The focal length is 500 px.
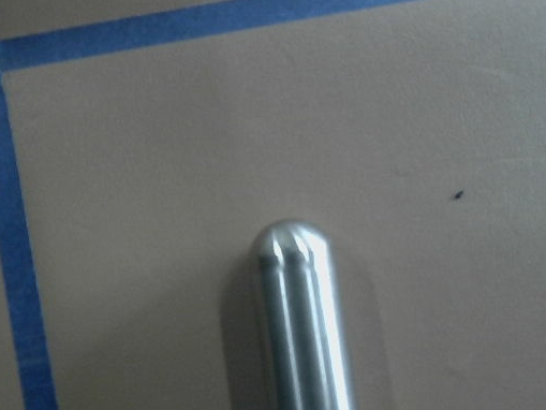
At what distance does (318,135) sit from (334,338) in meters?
0.061

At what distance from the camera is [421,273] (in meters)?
0.154

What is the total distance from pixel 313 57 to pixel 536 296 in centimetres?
10.2

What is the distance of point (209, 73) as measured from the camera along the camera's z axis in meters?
0.155

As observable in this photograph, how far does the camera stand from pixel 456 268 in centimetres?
15.4

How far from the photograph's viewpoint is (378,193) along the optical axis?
154 mm

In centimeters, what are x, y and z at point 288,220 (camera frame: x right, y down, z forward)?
(0.4, 0.5, 14.5)

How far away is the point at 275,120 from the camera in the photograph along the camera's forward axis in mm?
155

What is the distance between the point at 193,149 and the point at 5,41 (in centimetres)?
6.7

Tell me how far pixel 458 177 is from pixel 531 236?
0.096ft

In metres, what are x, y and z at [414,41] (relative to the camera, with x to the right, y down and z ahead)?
(0.044, -0.051, 0.156)

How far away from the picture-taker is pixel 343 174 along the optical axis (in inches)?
6.08

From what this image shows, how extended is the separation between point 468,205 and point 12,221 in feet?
0.461

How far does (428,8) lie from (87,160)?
0.117 m

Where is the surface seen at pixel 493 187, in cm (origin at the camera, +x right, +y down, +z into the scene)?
(6.9, -0.6, 15.5)

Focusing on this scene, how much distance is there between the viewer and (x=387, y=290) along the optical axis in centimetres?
15.4

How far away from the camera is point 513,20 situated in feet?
0.512

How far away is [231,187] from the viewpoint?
15.4 cm
